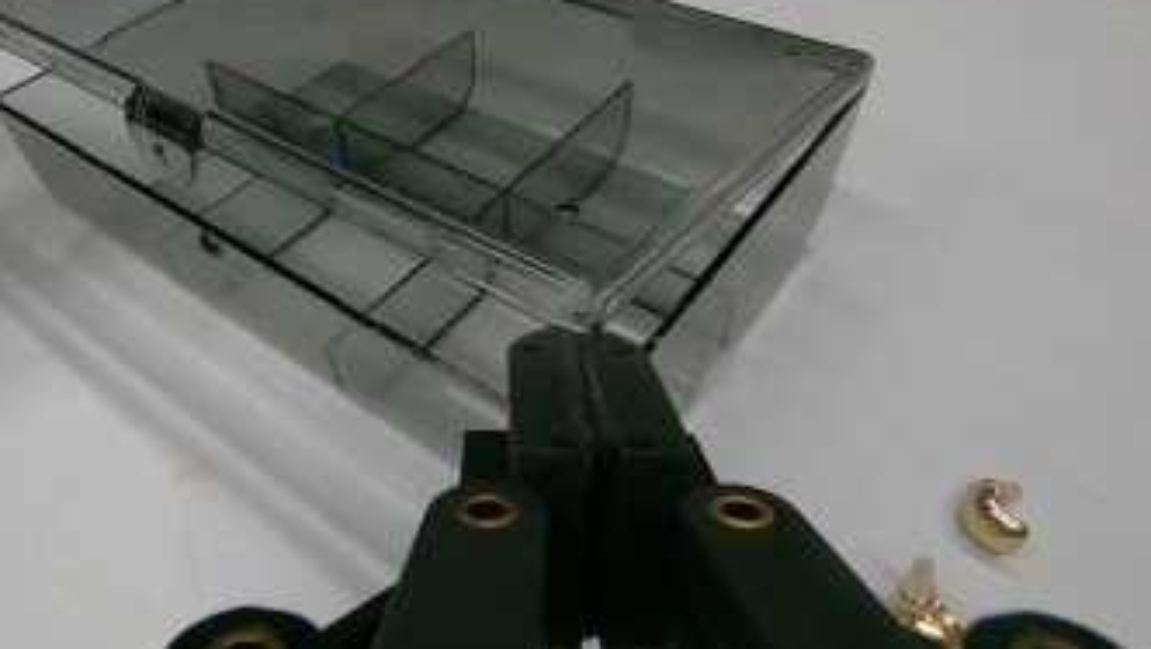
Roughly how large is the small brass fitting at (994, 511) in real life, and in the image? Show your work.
Real size ~ 1.4 cm
Edges: (994, 480), (994, 553)
Size in the image = 553 - 480 = 73 px
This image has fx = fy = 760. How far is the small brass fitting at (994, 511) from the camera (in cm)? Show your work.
Distance from the camera = focal length * real size / size in the image = 760 * 1.4 / 73 = 14.6 cm
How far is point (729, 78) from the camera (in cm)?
19.2
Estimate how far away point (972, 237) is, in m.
0.204
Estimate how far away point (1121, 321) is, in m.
0.182
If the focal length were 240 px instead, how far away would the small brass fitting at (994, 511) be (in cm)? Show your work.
Distance from the camera = focal length * real size / size in the image = 240 * 1.4 / 73 = 4.6 cm
